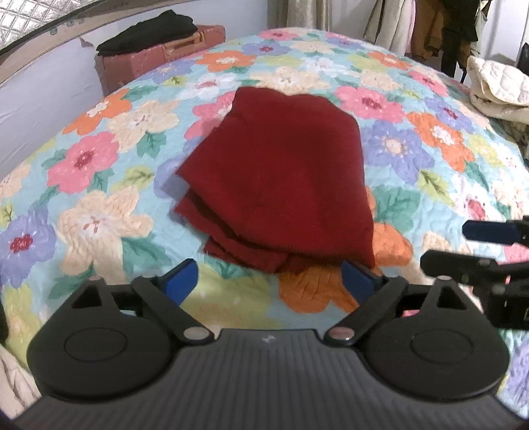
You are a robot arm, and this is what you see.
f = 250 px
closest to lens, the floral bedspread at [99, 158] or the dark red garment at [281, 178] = The dark red garment.
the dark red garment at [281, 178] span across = 201 mm.
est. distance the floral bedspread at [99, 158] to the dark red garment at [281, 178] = 323 mm.
